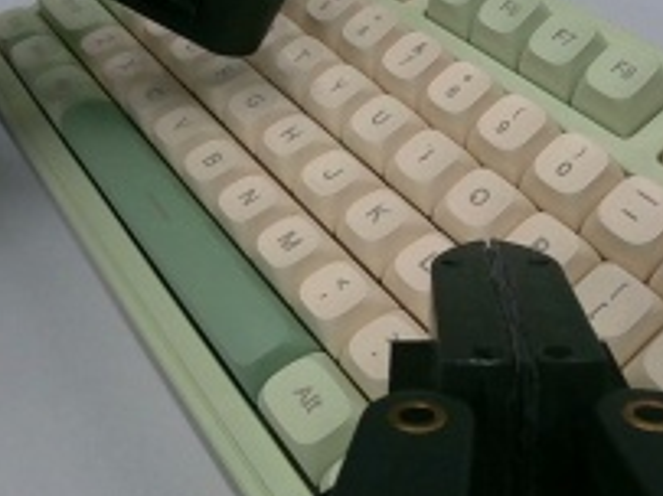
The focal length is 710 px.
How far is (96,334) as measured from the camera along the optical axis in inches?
8.00

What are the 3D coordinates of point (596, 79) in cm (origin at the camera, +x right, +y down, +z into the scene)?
(6.2, -3.9, 16.0)

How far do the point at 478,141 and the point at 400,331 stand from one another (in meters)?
0.052

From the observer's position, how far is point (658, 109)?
158mm

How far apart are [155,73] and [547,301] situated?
167 millimetres

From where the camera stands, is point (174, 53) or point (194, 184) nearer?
point (194, 184)

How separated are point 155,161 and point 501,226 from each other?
9.8cm

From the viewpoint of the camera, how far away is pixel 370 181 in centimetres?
17.1

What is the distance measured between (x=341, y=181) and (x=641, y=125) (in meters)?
0.072

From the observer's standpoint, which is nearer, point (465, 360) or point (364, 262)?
point (465, 360)

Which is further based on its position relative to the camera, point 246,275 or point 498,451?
point 246,275

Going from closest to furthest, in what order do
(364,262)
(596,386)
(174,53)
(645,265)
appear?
(596,386), (645,265), (364,262), (174,53)

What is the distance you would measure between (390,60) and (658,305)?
97 millimetres

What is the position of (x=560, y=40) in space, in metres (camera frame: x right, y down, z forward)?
(0.056, -0.051, 0.169)

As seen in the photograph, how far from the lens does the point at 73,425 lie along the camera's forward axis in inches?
7.36

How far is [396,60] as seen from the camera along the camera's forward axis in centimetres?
18.7

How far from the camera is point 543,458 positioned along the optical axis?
7.3 centimetres

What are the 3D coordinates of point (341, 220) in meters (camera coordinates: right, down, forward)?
(0.003, -0.006, 0.167)

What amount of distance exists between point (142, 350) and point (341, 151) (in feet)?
0.245

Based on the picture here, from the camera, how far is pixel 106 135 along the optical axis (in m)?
0.209

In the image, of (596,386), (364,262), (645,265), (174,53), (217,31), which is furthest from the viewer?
(174,53)

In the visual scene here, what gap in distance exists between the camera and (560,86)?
169 mm

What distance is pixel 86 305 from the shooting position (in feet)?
0.692
